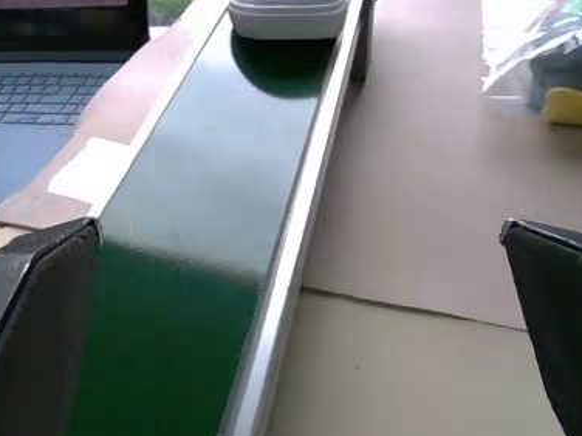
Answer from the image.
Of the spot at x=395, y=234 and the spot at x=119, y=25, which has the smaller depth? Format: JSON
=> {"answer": "spot at x=395, y=234"}
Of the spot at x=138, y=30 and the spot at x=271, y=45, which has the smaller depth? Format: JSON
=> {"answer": "spot at x=271, y=45"}
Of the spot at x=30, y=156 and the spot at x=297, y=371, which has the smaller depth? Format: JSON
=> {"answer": "spot at x=297, y=371"}
